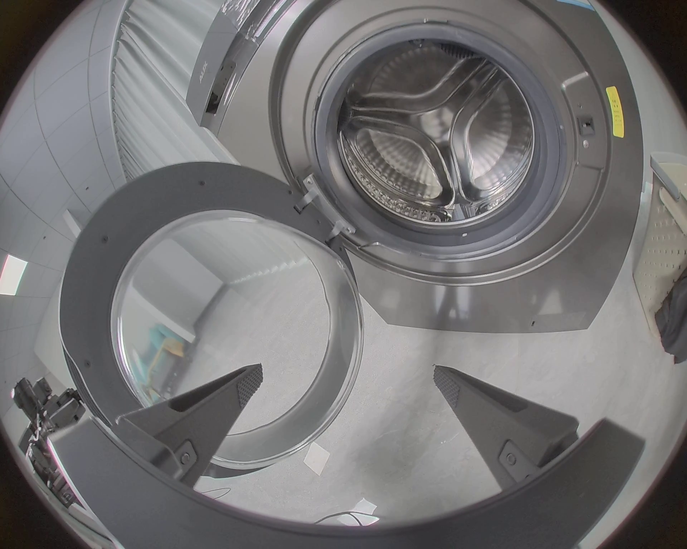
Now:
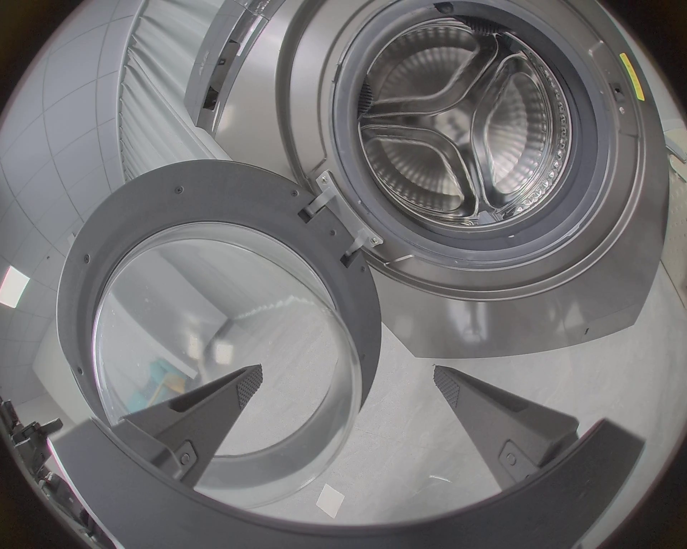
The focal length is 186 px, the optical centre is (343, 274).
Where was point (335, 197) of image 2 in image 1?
[317, 196]
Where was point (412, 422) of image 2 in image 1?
[380, 379]
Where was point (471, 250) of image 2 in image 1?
[425, 243]
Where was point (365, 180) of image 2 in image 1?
[340, 184]
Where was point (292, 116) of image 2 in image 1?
[283, 127]
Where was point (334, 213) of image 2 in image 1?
[317, 208]
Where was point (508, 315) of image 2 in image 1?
[459, 298]
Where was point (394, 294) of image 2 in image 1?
[366, 271]
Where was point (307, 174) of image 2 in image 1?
[295, 174]
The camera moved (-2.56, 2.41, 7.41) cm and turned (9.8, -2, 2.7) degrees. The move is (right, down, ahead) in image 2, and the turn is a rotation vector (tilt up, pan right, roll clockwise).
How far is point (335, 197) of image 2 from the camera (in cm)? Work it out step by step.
In image 1: (317, 196)
Lens distortion: small
Corrected for the turn = (317, 196) rotated by (-9.8, 2, -2.7) degrees = (322, 233)
Disparity in y = 233 - 197 = 36 px
Pixels from centre = 233 - 274 = -41 px
Depth = (focal length * move down - pixels from centre * move ahead) / disparity = (186 * 2.41 - (-41) * 7.41) / 36 = (448.26 - (-303.81)) / 36 = 752.07 / 36 = 20.9 cm
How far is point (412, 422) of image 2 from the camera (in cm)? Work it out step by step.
In image 1: (380, 379)
Lens distortion: too large to triangulate
Depth by eye: about 37.5 cm
